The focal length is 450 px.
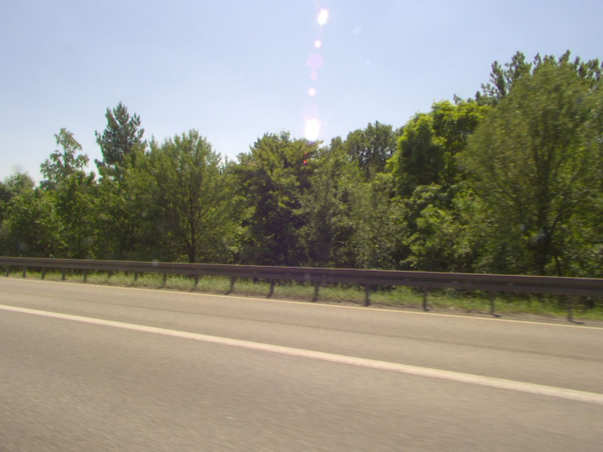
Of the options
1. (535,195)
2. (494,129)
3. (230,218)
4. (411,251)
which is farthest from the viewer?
(230,218)

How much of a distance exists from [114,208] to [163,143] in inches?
166

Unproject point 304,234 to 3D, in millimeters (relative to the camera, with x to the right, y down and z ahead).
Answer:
(121, 388, 20173)

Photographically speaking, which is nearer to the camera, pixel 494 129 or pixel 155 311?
pixel 155 311

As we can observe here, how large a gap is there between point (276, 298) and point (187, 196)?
12.7 meters

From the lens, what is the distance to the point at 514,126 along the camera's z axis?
1200 cm

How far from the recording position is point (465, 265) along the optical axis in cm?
1604

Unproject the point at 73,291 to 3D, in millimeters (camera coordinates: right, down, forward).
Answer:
(-6342, 1751, 12268)

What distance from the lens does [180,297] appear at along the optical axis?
11017 millimetres

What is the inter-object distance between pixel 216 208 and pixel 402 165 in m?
9.76

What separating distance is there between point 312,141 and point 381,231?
650 centimetres

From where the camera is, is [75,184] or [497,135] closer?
[497,135]

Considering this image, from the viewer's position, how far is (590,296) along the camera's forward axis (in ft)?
25.6

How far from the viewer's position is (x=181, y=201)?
77.9 feet

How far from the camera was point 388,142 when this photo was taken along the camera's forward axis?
149 feet

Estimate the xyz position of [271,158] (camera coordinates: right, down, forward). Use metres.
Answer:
(-1.51, -3.22, 22.14)

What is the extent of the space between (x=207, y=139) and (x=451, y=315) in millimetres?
17436

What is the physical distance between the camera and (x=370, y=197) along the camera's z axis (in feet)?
70.0

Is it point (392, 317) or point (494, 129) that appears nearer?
point (392, 317)

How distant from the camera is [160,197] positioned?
67.0 ft

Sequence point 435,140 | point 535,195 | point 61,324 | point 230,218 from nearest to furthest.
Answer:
point 61,324, point 535,195, point 230,218, point 435,140

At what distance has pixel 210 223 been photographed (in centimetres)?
2537

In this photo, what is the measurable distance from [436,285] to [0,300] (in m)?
10.1
